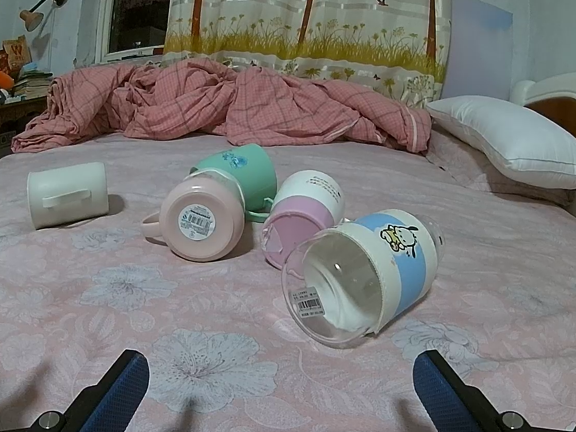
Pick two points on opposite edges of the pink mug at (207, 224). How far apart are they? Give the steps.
Actual span ≈ 8.0 cm
Edge pixels: (172, 189), (232, 248)
Span in the image = √((232 - 172)² + (248 - 189)²) = 84 px
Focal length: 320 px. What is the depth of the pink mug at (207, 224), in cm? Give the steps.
Depth = focal length × actual span / span in the image = 320 × 8.0 / 84 = 30.5 cm
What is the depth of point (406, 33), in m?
0.92
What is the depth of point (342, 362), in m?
0.19
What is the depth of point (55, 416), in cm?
6.3
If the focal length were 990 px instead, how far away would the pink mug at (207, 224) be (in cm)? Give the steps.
Depth = focal length × actual span / span in the image = 990 × 8.0 / 84 = 94.3 cm
